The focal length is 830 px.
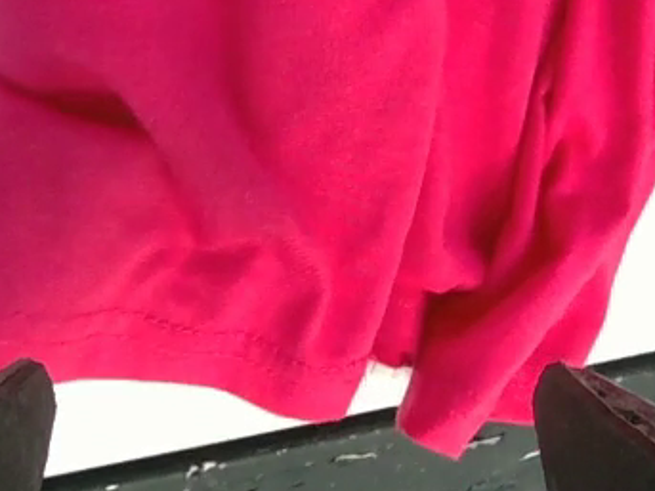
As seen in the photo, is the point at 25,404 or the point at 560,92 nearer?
the point at 25,404

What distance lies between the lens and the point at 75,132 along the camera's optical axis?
0.528 feet

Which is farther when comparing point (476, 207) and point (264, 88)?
point (476, 207)

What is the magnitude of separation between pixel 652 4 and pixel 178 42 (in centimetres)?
12.1

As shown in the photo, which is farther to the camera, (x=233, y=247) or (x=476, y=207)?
(x=476, y=207)

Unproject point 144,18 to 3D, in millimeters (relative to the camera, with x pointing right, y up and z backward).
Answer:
(-35, 44, -160)

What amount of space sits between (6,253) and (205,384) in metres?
0.066

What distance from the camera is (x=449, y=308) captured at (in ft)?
0.757

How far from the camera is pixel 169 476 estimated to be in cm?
23.4

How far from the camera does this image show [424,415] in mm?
231

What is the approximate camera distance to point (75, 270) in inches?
6.76

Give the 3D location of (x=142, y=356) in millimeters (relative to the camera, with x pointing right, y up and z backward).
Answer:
(-45, -27, -199)

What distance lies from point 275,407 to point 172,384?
29 millimetres

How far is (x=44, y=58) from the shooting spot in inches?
6.08

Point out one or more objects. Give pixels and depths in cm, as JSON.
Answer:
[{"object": "hem", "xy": [275, 379], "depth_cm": 21.5}]

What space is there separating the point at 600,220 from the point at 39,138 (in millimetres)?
151

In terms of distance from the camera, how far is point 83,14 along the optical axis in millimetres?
154

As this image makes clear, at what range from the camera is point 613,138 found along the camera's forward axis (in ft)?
0.752
